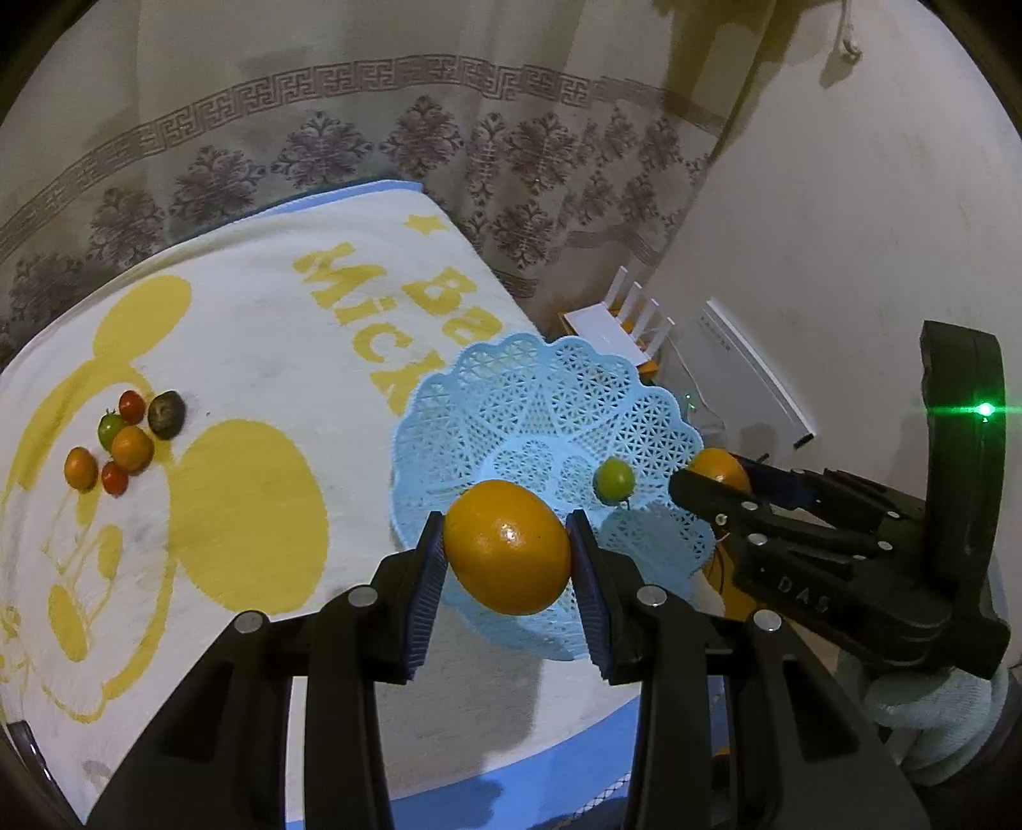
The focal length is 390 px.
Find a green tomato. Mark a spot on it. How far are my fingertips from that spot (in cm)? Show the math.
Where the fingertips would meet: pixel (506, 522), depth ≈ 13.1 cm
Green tomato: pixel (615, 479), depth ≈ 27.1 cm
Ahead = object depth - fingertip depth = 27.1 - 13.1 = 14.0 cm
Right of the fingertips ≈ 7.8 cm
Down from the fingertips ≈ 0.8 cm
Distance = √(ahead² + right² + down²) = √(14.0² + 7.8² + 0.8²) = 16.0 cm
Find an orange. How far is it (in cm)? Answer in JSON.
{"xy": [505, 543], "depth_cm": 10.2}
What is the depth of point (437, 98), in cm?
41.6
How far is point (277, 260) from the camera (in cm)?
33.8
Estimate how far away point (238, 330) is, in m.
0.297
